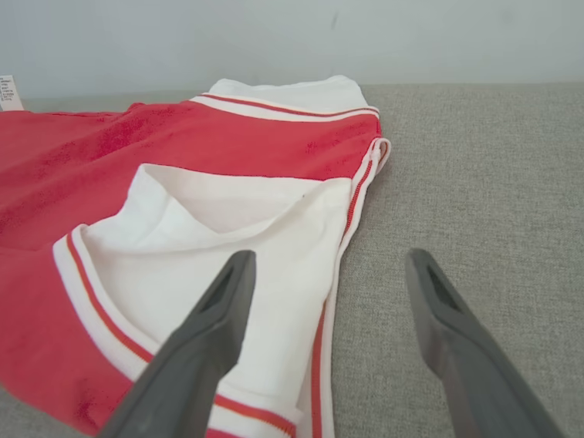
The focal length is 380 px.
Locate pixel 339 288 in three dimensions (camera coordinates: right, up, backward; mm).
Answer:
(22, -32, -170)

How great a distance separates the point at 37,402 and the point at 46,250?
0.248ft

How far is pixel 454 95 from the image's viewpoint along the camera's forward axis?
0.274 m

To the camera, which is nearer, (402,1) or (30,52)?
(402,1)

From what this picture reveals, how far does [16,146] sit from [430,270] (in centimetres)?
36.1

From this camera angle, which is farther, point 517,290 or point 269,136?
point 269,136

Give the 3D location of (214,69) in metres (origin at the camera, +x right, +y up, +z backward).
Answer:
(-0.100, 0.194, -0.505)

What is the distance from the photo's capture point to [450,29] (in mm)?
373

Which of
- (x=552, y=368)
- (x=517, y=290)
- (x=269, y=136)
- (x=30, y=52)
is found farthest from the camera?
(x=30, y=52)

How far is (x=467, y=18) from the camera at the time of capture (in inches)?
14.15

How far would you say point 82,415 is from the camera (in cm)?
14.4

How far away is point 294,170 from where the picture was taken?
227mm

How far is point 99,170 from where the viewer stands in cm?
26.2

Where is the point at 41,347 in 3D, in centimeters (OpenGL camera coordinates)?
(-10.0, -5.2, -16.2)

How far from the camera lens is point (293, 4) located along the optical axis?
1.347 feet

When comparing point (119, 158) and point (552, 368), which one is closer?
point (552, 368)

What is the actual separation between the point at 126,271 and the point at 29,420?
71mm

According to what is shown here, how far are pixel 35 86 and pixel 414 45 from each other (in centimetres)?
58.8

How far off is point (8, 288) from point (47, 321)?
0.095ft

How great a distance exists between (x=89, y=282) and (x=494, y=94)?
0.283 m

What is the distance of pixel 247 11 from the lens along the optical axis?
0.435m

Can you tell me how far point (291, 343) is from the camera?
14.5 centimetres

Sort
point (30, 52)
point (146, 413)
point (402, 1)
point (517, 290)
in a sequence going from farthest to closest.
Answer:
point (30, 52) → point (402, 1) → point (517, 290) → point (146, 413)
